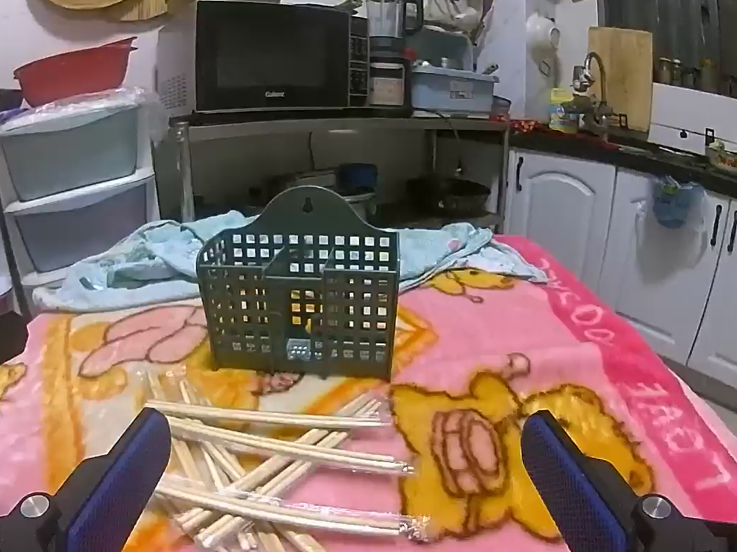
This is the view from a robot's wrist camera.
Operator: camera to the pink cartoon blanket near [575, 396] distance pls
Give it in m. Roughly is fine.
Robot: 0.35 m
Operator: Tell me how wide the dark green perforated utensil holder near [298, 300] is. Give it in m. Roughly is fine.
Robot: 0.18 m
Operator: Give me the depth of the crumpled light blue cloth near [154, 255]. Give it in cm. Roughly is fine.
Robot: 59 cm
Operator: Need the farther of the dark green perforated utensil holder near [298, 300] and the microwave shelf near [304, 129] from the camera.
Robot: The microwave shelf
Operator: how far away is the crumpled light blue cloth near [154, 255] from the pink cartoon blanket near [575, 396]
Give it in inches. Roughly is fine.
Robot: 22 in
